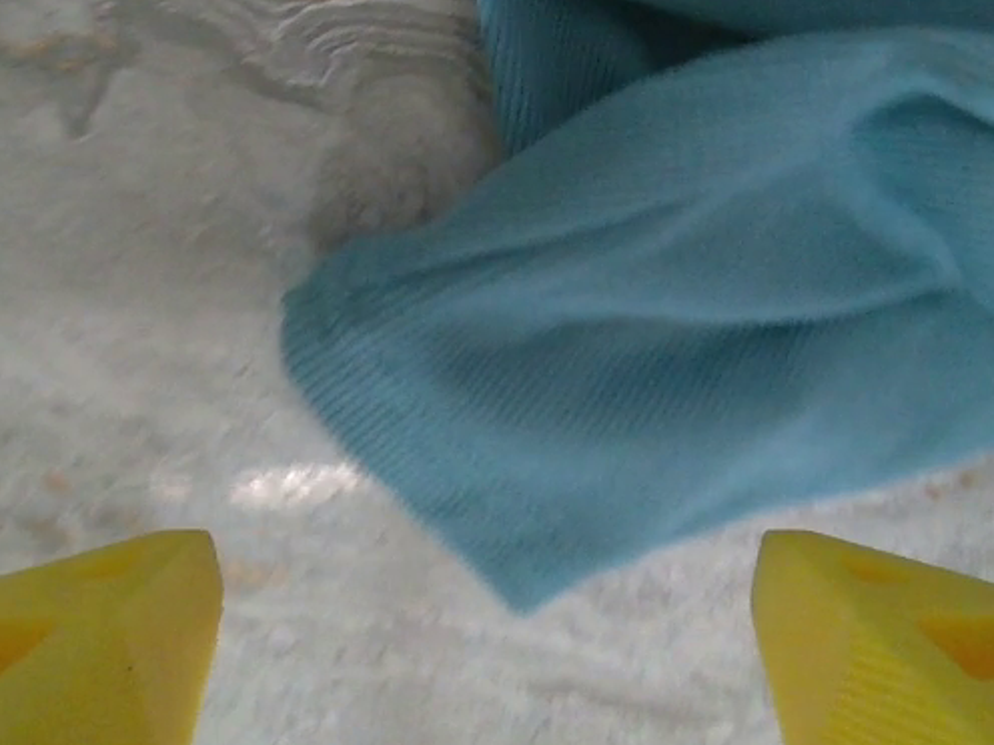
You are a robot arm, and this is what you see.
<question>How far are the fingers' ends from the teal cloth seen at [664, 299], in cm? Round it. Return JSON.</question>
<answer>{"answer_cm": 5}</answer>
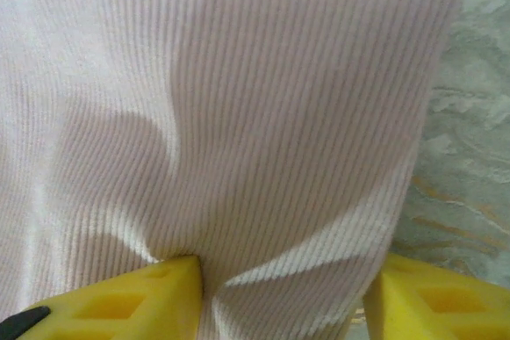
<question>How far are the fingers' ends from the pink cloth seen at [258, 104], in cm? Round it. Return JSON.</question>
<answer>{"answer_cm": 5}</answer>
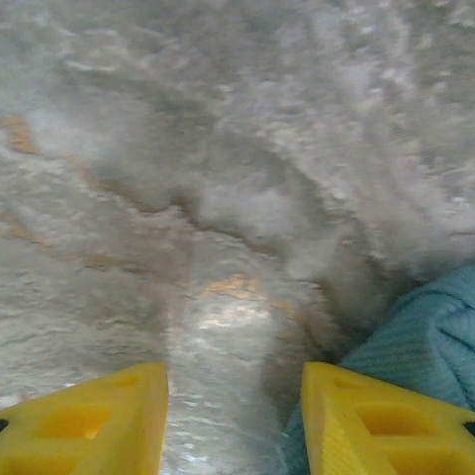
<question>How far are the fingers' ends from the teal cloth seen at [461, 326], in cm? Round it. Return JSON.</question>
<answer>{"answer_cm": 5}</answer>
